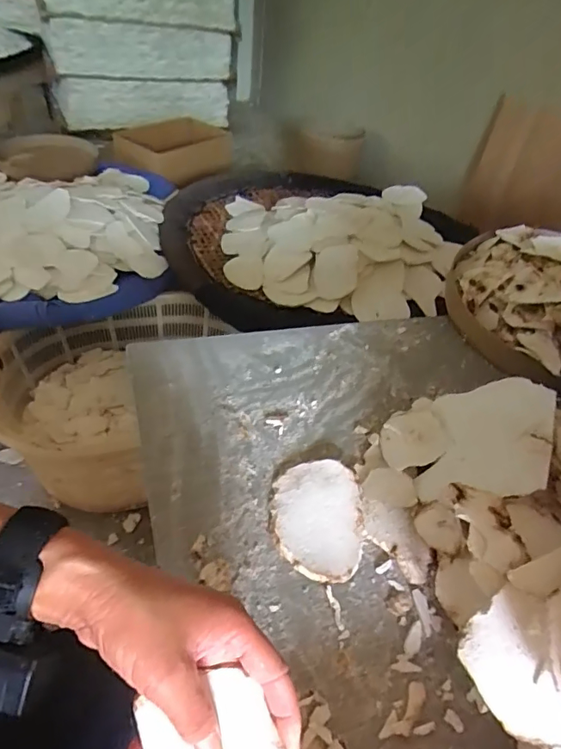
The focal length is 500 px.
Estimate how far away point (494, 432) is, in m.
0.468
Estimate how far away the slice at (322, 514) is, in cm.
44.6
